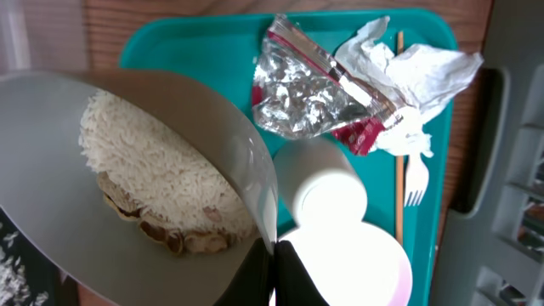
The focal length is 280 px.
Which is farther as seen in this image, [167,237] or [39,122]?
[167,237]

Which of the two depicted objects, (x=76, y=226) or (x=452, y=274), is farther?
(x=452, y=274)

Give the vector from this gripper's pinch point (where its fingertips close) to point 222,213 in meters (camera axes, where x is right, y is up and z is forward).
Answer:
(-0.024, 0.004, 0.043)

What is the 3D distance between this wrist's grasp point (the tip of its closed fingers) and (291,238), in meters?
0.21

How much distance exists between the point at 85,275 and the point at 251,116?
7.19 inches

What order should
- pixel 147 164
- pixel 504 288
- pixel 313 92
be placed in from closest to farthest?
1. pixel 147 164
2. pixel 313 92
3. pixel 504 288

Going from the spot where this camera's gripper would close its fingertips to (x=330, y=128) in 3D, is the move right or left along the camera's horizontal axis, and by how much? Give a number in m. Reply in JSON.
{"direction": "right", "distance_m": 0.046}

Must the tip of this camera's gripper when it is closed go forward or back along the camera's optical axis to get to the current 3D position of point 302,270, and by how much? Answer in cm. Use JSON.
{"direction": "back", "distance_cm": 2.6}

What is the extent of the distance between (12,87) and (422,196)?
33.0 centimetres

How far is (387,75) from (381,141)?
58 millimetres

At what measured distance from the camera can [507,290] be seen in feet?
0.82

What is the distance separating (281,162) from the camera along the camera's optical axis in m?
0.25

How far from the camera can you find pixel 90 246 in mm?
120

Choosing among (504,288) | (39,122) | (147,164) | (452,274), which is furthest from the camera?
(452,274)

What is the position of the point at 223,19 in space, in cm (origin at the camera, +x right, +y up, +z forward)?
(-4.2, 11.2, 23.0)

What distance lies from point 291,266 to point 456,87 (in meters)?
0.24

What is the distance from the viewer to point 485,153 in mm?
269

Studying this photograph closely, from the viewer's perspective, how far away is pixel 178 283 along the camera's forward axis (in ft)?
0.41

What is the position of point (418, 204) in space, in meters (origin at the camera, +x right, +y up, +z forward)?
(0.161, -0.056, 0.303)

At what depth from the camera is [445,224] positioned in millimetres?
317

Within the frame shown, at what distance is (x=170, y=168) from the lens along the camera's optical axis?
0.13 m

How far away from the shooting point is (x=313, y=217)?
0.668 ft

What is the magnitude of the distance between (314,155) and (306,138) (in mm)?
17

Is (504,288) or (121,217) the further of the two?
(504,288)

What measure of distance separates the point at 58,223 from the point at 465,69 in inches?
11.79

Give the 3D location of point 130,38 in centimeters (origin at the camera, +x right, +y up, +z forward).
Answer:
(-11.8, 9.5, 22.7)

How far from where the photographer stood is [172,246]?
5.42 inches
